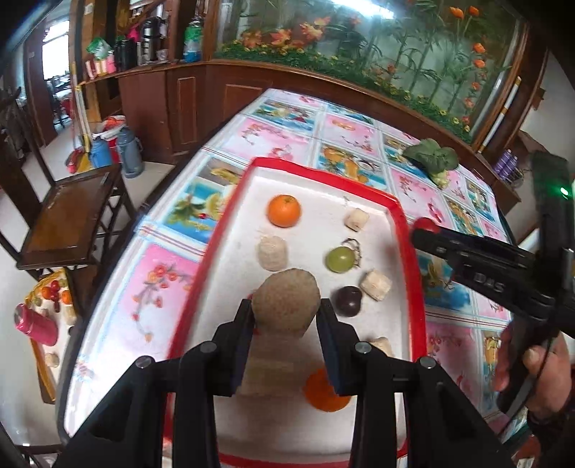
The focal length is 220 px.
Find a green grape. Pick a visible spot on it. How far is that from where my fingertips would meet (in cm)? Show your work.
Where the fingertips would meet: pixel (283, 305), depth ≈ 13.1 cm
Green grape: pixel (340, 260), depth ≈ 19.7 cm
Ahead = object depth - fingertip depth = 19.7 - 13.1 = 6.6 cm
Right of the fingertips ≈ 5.2 cm
Down from the fingertips ≈ -2.3 cm
Straight-line distance = √(ahead² + right² + down²) = √(6.6² + 5.2² + (-2.3)²) = 8.7 cm
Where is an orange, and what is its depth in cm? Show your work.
Position in the image: (284, 210)
Edge pixels: (267, 210), (300, 210)
Apparent size = 300 - 267 = 33 px
Actual size ≈ 3.4 cm
Distance from the camera = focal length · actual size / apparent size = 220 · 3.4 / 33 = 22.7 cm
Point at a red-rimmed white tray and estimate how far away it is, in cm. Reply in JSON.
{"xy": [270, 431], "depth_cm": 12.1}
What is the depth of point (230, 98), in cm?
105.1
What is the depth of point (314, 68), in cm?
89.3
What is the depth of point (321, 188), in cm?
27.0
